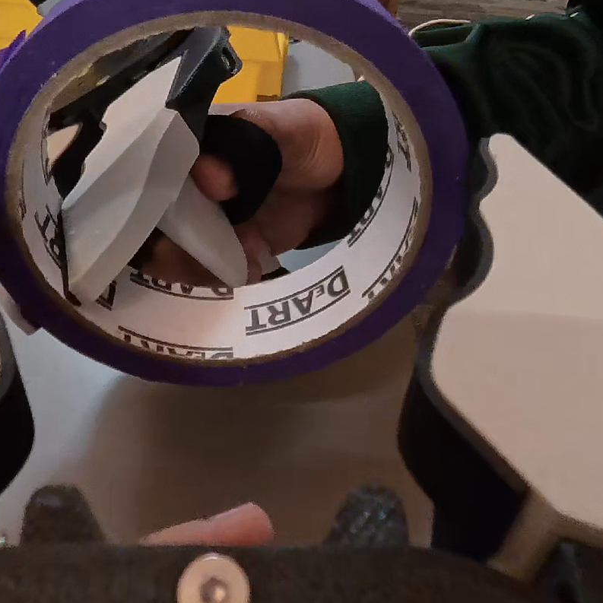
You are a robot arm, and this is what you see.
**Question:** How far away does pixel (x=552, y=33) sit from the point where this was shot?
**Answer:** 303 mm

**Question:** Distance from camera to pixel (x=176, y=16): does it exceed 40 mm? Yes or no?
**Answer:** yes

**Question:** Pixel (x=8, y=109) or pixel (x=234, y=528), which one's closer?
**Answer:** pixel (x=8, y=109)

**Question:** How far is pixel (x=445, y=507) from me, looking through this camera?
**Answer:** 81 mm

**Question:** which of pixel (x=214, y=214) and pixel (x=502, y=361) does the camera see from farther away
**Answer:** pixel (x=214, y=214)

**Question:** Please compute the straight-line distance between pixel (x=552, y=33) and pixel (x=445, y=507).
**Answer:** 294 mm

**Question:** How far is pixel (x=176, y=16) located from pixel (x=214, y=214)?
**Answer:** 86 mm

